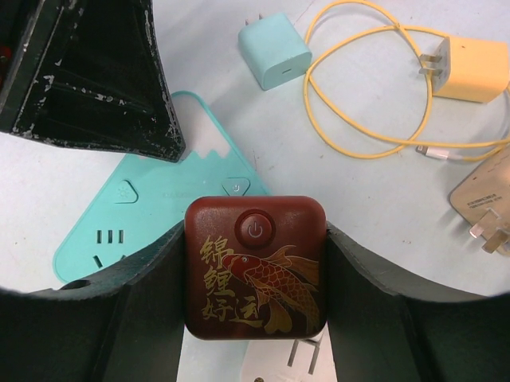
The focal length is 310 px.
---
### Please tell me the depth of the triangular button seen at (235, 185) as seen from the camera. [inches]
7.3

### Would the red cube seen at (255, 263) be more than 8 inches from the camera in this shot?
No

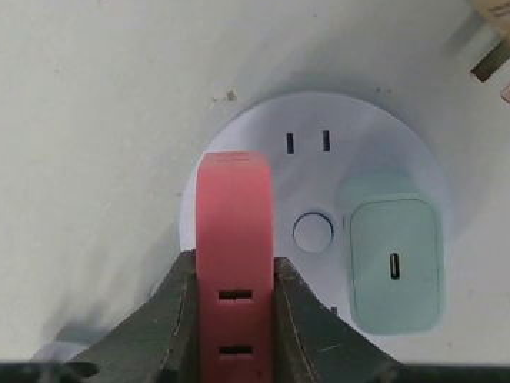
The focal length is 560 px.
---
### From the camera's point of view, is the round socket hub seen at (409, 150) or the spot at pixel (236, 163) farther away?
round socket hub seen at (409, 150)

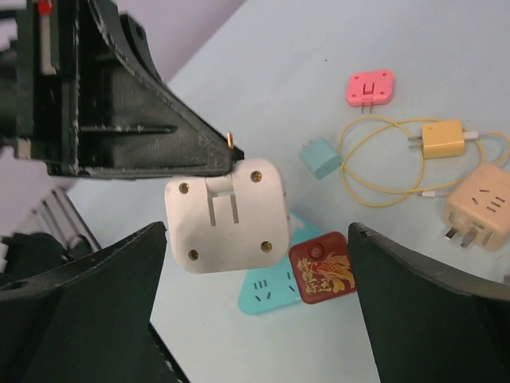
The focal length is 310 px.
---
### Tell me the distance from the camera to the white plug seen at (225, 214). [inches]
6.4

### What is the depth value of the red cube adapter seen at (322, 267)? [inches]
11.1

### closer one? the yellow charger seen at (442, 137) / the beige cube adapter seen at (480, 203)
beige cube adapter

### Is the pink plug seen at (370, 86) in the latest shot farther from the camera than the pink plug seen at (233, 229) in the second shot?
Yes

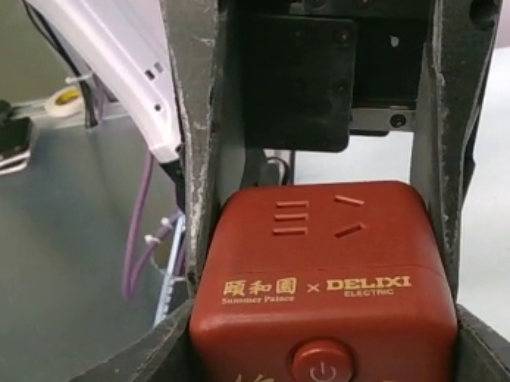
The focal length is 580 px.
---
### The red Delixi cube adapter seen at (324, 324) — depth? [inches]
4.4

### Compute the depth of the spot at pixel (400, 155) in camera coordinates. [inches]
25.5

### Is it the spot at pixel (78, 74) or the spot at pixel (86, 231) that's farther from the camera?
spot at pixel (78, 74)

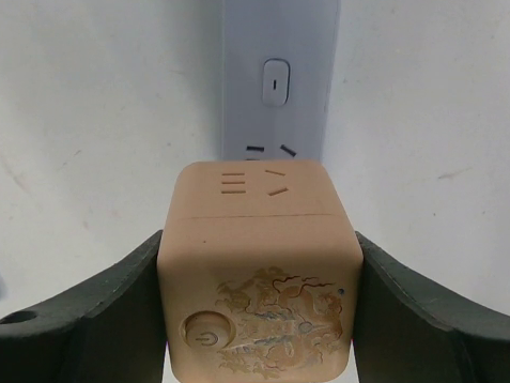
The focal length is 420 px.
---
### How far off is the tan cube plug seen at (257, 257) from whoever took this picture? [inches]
4.4

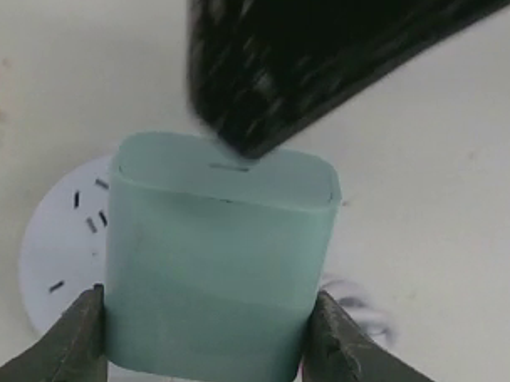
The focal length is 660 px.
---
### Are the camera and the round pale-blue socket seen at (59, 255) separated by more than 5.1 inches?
Yes

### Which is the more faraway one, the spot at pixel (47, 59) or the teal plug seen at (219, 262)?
spot at pixel (47, 59)

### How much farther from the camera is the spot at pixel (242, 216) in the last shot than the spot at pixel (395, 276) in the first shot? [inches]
1.3

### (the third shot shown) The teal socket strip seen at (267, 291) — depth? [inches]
14.0

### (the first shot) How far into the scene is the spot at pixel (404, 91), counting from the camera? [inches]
9.7

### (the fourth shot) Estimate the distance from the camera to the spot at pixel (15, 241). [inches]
29.5

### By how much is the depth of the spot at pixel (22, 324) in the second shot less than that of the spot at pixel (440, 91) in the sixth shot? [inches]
2.8

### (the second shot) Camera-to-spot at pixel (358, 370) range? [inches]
3.0

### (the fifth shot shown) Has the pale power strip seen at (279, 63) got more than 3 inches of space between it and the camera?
Yes

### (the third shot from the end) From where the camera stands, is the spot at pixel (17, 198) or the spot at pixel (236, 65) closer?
spot at pixel (236, 65)

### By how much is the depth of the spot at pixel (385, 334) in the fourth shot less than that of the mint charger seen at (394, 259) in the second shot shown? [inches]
2.0

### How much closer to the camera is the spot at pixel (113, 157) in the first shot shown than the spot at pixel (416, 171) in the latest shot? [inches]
3.6

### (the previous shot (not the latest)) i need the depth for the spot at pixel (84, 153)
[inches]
8.7

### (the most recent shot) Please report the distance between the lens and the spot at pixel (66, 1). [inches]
13.5

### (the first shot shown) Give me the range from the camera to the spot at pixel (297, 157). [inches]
9.1

